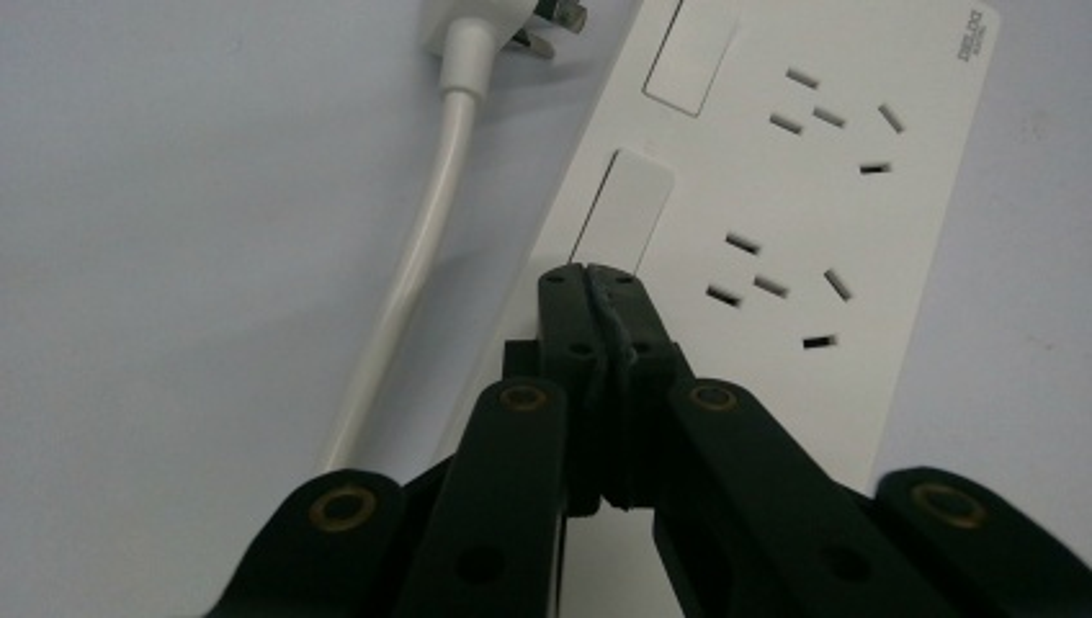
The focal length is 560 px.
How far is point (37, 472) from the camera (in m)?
0.12
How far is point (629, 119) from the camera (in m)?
0.12
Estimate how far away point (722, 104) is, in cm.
12.6
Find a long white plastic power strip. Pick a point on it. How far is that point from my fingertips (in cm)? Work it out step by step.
Where the fingertips would meet: at (596, 319), depth ≈ 11.2 cm
Long white plastic power strip: at (773, 194), depth ≈ 12.4 cm
Ahead = object depth - fingertip depth = 12.4 - 11.2 = 1.2 cm
Right of the fingertips ≈ 4.1 cm
Down from the fingertips ≈ -2.8 cm
Total distance = √(ahead² + right² + down²) = √(1.2² + 4.1² + (-2.8)²) = 5.1 cm
